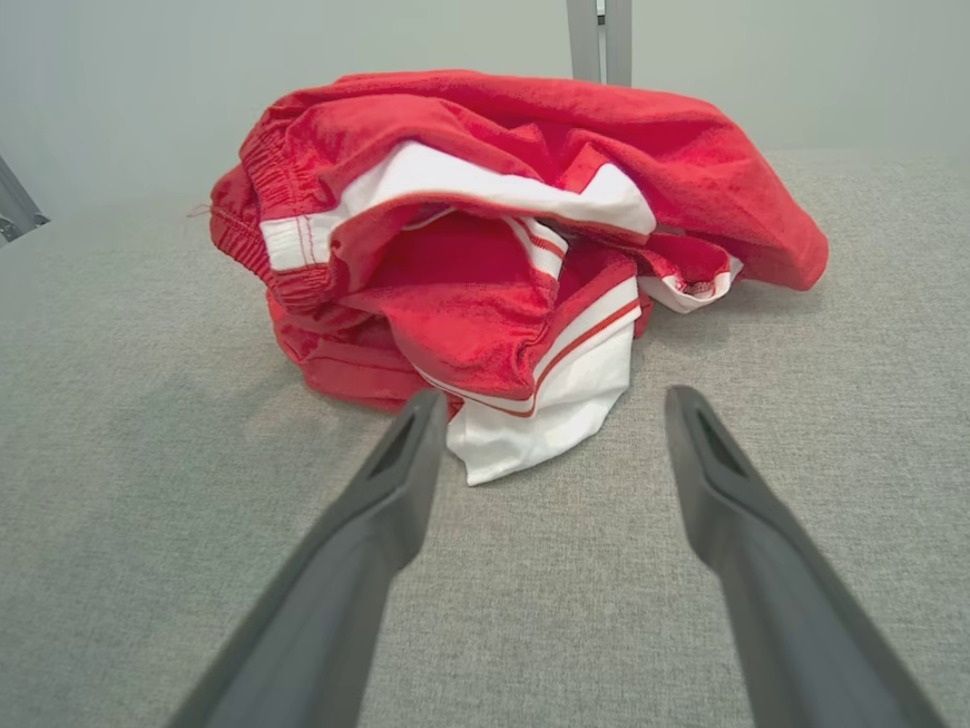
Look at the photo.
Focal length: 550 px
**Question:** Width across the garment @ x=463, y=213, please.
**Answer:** About 22.5 centimetres.

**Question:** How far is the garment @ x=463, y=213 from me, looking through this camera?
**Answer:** About 22.5 centimetres.

